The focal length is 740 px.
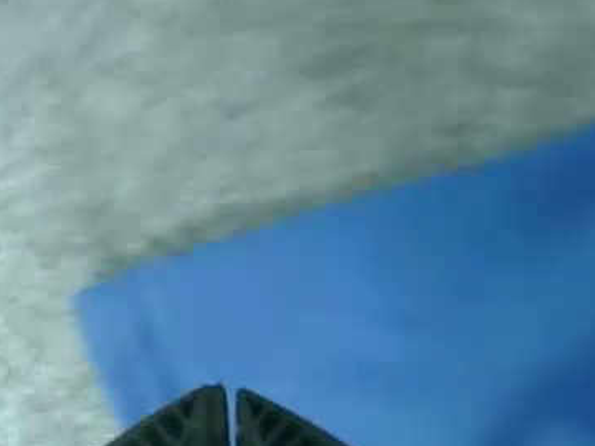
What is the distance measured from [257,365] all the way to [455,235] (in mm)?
67

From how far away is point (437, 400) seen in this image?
0.211 meters

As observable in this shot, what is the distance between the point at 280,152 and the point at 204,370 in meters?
0.067

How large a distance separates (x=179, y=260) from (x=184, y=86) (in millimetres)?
48

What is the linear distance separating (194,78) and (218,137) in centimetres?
1.7

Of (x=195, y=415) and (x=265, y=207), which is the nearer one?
(x=195, y=415)

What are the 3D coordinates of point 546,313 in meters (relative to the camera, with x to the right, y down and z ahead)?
(0.068, 0.025, 0.206)

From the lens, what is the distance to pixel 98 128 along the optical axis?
8.25 inches

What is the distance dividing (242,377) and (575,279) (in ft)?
0.317

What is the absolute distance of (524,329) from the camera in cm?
20.7

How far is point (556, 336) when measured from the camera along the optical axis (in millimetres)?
207

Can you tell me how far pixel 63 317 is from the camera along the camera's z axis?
0.216 m

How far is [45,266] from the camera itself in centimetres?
21.5

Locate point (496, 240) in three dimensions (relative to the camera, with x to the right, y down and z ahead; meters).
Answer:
(0.054, 0.005, 0.205)

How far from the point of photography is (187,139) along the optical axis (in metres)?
0.208

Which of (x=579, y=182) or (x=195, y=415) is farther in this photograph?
(x=579, y=182)

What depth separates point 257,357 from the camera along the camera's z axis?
214mm

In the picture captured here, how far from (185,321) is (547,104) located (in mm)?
115

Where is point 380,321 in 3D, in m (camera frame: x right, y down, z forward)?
(0.024, 0.028, 0.210)

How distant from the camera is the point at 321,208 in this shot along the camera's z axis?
208mm
